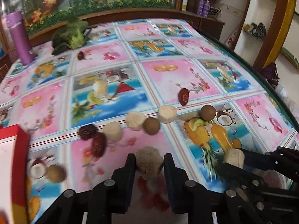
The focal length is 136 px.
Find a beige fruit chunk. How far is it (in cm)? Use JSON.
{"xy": [149, 166], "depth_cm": 10.9}
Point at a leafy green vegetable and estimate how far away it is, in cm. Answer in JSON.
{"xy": [71, 35], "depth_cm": 27.4}
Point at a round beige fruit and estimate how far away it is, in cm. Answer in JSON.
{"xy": [55, 173], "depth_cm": 11.7}
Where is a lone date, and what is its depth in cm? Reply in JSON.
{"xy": [81, 55], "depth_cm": 27.3}
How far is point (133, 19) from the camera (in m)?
0.98
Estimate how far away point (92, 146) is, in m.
0.14
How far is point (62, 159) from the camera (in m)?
0.14
